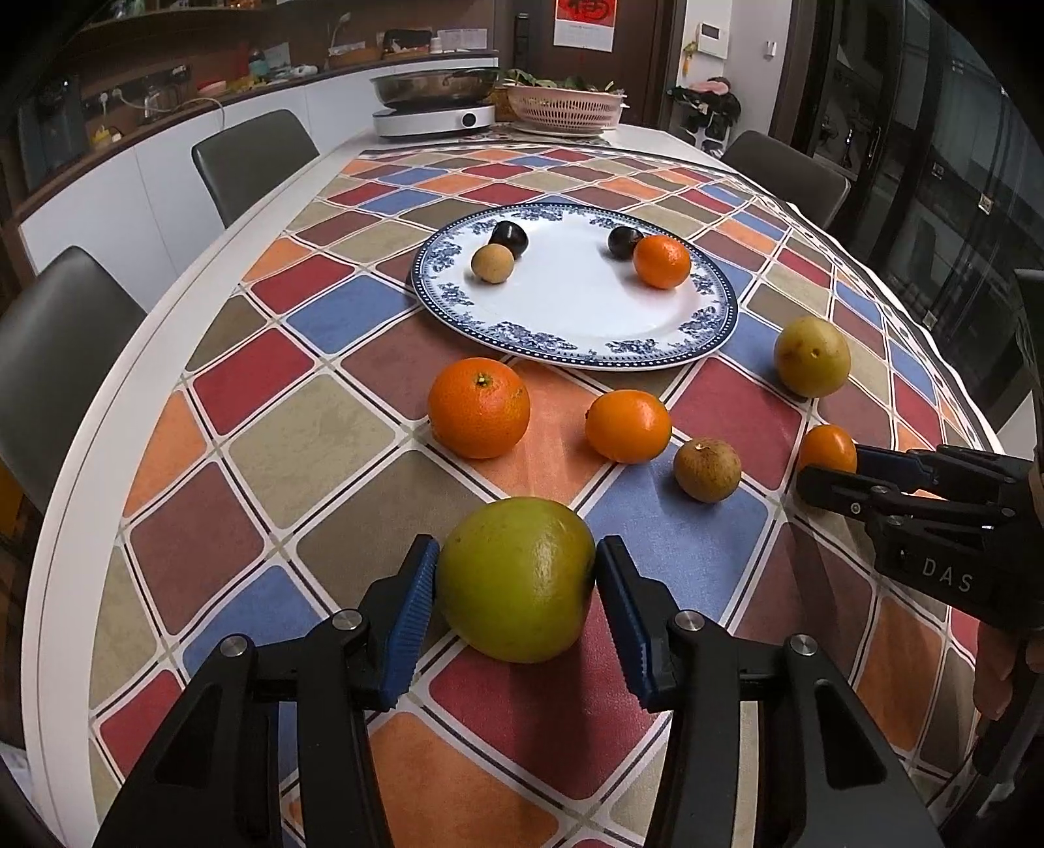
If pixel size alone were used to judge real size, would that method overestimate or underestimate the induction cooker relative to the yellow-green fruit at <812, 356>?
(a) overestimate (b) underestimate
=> b
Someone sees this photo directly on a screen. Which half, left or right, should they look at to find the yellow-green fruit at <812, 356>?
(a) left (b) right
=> b
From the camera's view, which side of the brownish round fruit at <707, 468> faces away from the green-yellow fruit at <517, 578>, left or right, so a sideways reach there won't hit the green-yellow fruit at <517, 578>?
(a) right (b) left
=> a
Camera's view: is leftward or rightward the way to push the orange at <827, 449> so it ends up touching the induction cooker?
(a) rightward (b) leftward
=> b
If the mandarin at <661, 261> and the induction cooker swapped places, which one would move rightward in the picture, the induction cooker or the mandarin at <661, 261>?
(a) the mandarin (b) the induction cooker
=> b
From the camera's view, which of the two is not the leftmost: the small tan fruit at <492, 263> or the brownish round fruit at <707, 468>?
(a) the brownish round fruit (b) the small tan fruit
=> a
